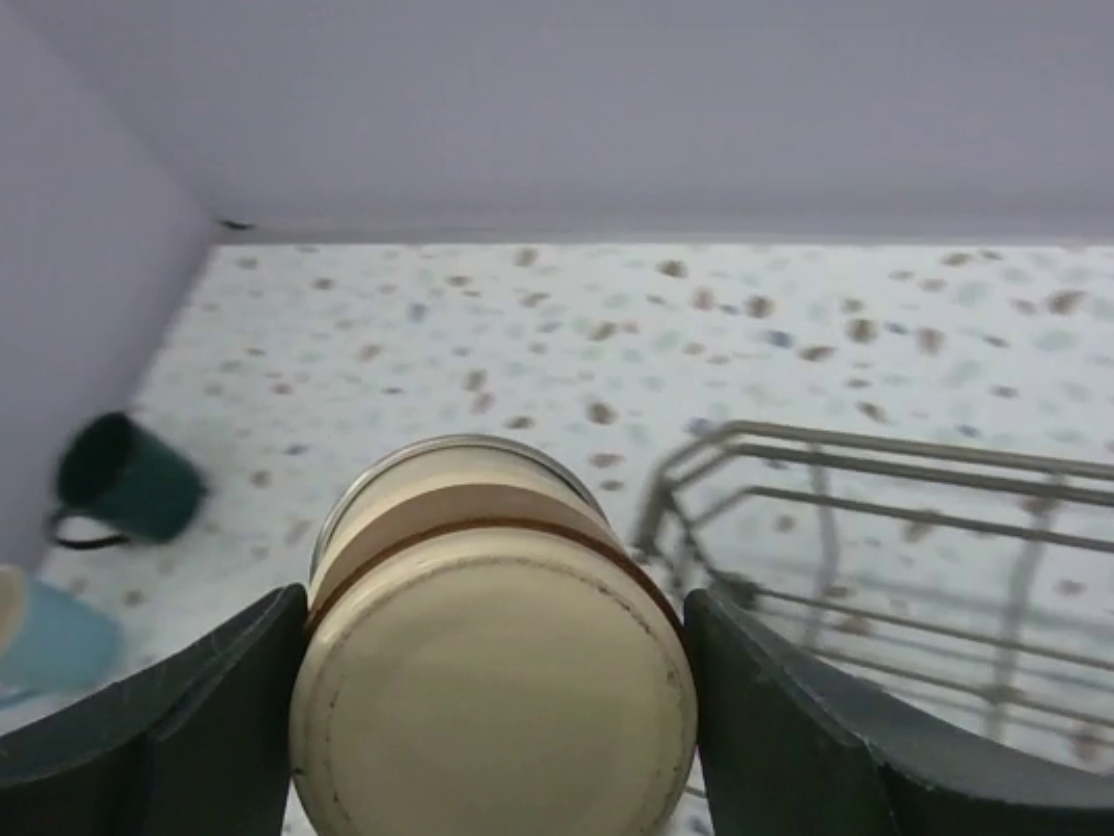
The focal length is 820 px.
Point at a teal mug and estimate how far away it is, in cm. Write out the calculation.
Pixel: (134, 483)
Endpoints: (128, 419), (128, 539)
Size in pixels = 539 − 419 = 120 px
Real size ≈ 9.8 cm
Distance = focal length × real size / size in pixels = 820 × 9.8 / 120 = 67.0 cm
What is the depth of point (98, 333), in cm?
80.2
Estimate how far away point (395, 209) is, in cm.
74.3
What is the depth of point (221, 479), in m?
0.703
